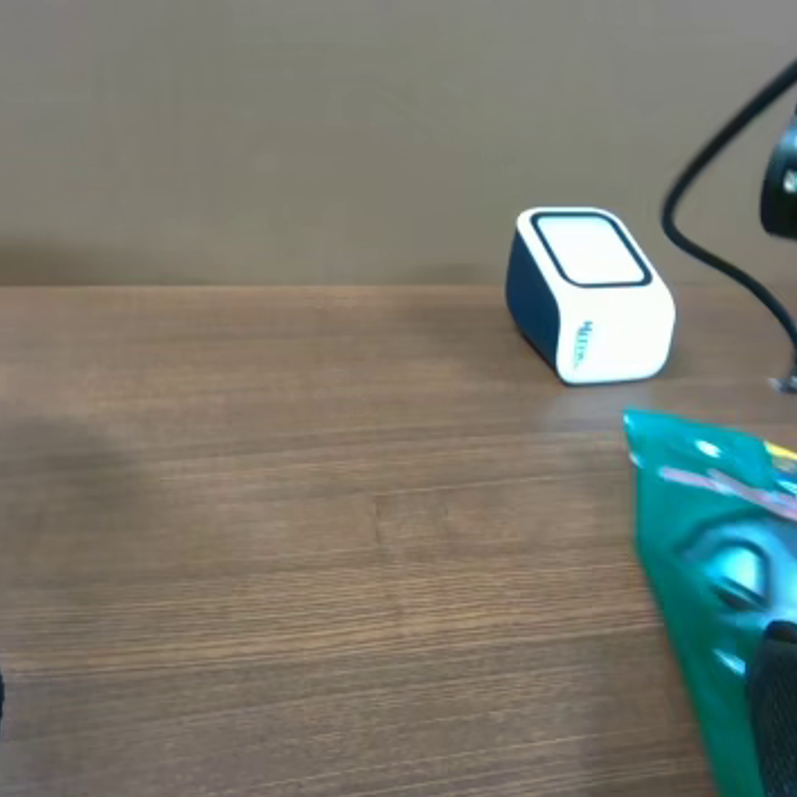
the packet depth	35 cm
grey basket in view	no
